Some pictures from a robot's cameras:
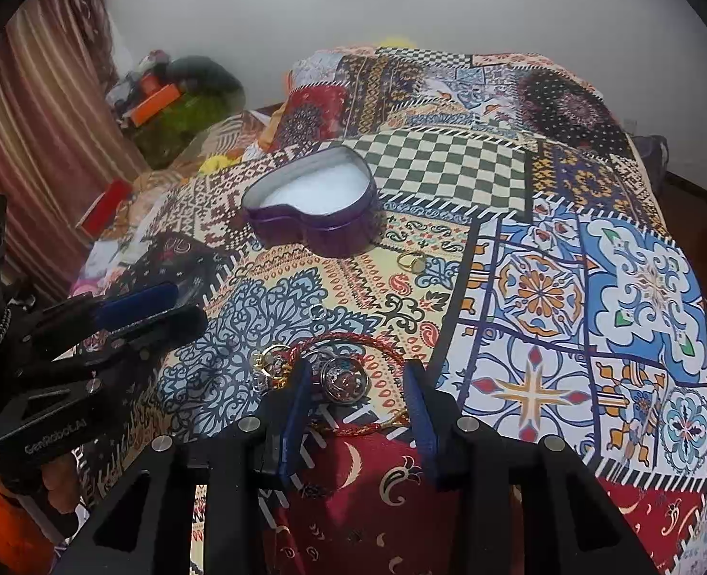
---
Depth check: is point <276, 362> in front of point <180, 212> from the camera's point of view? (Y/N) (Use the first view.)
Y
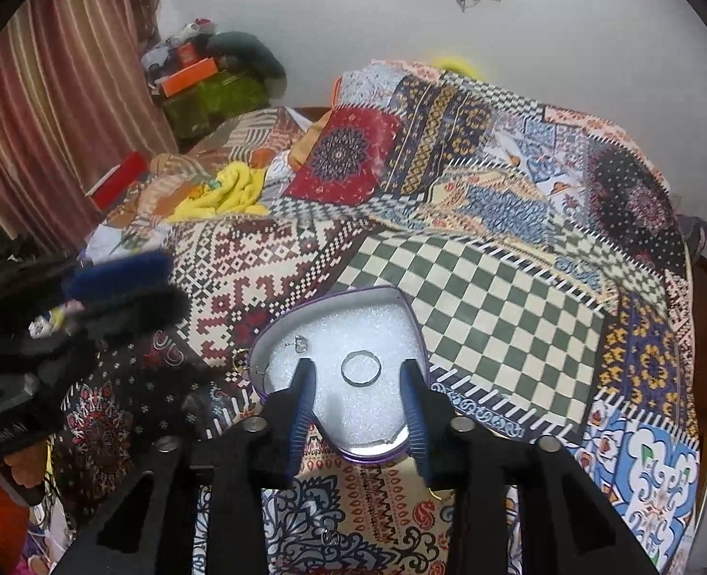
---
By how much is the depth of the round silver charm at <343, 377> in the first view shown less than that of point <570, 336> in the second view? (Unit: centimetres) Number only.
3.6
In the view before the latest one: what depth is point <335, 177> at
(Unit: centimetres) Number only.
21.5
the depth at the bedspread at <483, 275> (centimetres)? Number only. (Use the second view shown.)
20.3
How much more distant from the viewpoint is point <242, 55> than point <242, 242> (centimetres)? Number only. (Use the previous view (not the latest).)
91.9
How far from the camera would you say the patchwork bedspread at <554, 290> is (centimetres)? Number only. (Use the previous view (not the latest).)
14.9
